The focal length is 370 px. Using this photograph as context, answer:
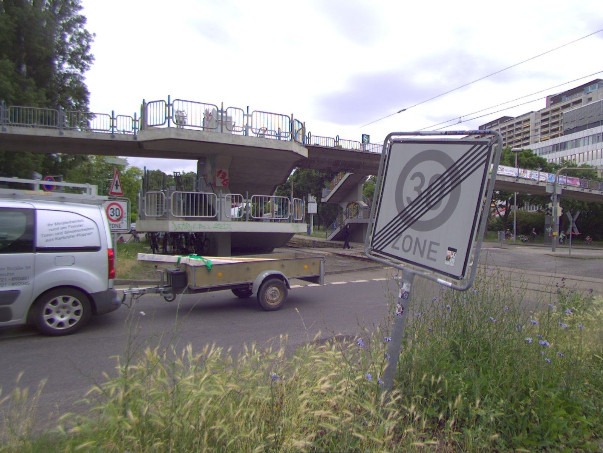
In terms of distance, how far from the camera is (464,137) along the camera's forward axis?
217 centimetres

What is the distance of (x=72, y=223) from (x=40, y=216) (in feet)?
1.16

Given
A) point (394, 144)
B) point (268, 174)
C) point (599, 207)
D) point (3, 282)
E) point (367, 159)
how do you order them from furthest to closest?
point (599, 207), point (367, 159), point (268, 174), point (3, 282), point (394, 144)

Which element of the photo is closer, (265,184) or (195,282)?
(195,282)

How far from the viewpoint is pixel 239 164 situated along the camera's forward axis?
15.8 metres

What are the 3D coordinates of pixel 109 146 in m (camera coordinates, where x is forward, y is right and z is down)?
(20.52, -10.17, -4.07)

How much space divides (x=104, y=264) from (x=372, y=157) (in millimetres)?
21826

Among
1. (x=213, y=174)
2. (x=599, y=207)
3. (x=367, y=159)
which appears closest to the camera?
(x=213, y=174)

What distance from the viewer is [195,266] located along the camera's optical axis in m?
6.53

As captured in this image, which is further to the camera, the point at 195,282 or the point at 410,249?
the point at 195,282

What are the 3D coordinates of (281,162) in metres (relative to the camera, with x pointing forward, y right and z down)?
(15.95, -0.82, -2.63)

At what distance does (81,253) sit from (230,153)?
10292mm

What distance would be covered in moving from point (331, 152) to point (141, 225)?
14210 mm

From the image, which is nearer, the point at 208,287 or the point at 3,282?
the point at 3,282

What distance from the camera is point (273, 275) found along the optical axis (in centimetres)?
686

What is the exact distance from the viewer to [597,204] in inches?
1844

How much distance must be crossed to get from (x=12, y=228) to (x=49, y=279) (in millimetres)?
719

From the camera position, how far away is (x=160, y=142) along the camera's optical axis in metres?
13.3

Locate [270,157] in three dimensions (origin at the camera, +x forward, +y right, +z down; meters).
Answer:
(15.57, -1.26, -2.73)

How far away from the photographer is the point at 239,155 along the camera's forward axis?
15168mm

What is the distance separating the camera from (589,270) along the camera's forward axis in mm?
12878

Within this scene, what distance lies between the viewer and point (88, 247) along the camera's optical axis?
522 cm

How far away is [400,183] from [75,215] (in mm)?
4599
